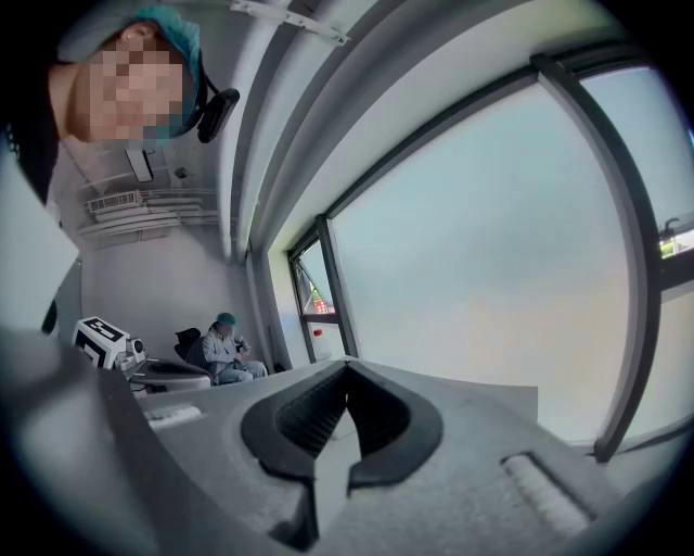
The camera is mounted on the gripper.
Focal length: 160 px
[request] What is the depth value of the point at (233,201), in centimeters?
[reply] Depth: 223.9 centimeters.
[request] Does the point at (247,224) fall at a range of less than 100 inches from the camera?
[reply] Yes
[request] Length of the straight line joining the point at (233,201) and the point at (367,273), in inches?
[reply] Just about 104.1 inches.
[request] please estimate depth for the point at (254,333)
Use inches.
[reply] I'd say 93.6 inches.
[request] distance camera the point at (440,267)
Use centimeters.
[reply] 73.1 centimeters, roughly.
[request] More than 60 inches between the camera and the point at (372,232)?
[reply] No
